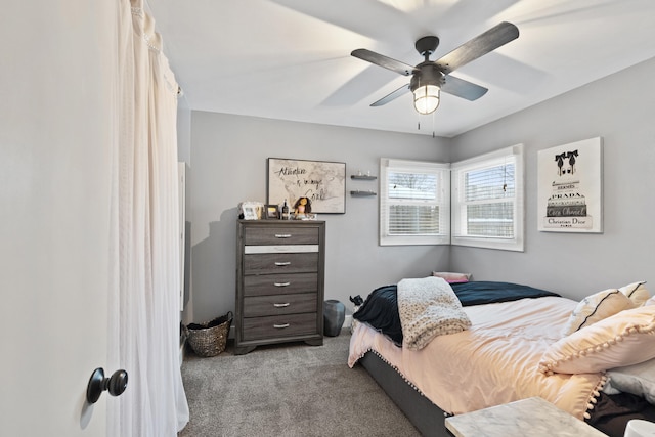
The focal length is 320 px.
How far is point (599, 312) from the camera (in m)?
1.603
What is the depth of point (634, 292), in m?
1.771
